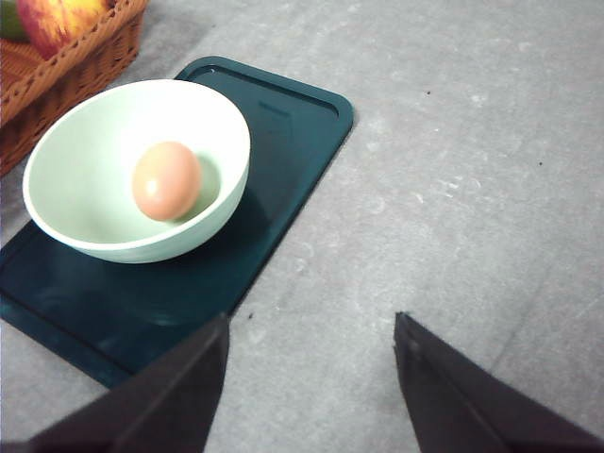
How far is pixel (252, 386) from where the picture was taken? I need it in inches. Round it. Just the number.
10
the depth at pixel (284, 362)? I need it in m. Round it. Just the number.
0.25
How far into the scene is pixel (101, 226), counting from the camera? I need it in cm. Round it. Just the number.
28
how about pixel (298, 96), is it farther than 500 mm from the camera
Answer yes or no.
No
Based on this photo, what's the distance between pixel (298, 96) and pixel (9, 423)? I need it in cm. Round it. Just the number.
30
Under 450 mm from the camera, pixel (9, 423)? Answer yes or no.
Yes
